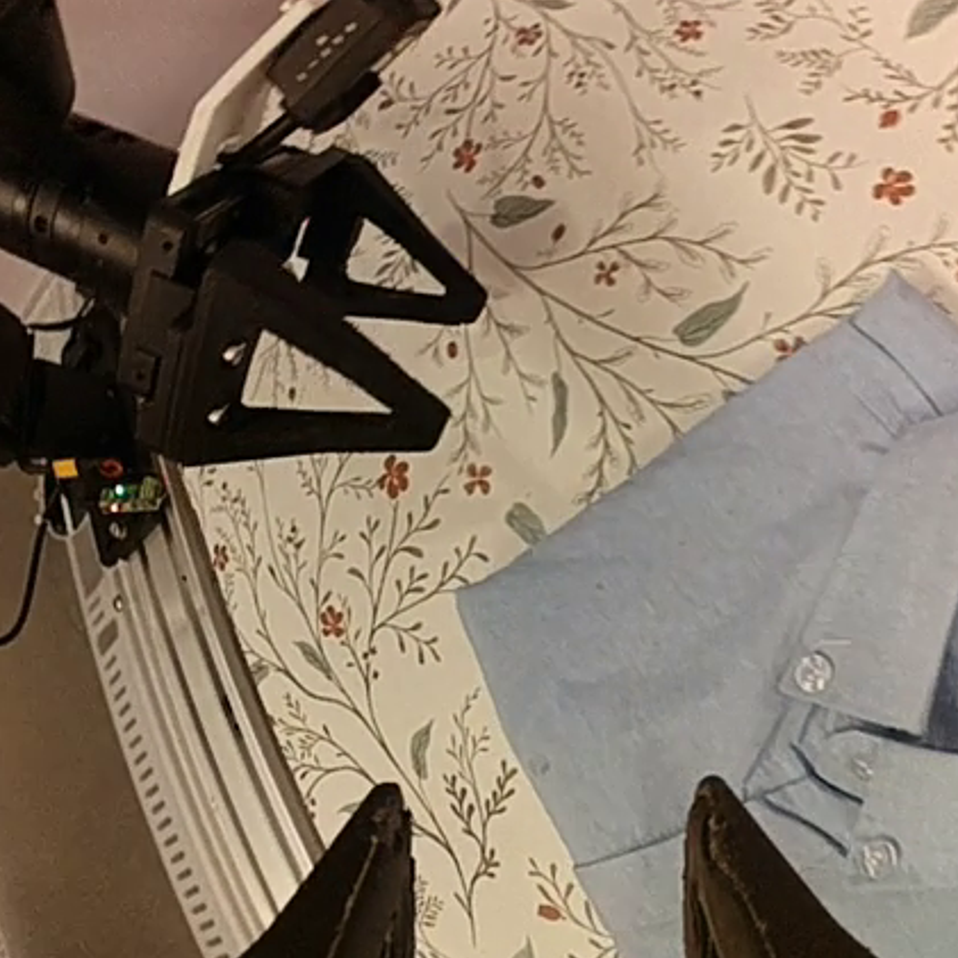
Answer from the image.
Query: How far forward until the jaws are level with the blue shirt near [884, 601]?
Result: 101mm from the fingertips.
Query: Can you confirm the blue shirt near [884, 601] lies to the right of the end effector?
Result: yes
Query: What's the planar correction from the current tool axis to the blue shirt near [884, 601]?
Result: You'd move 100mm right and 49mm down.
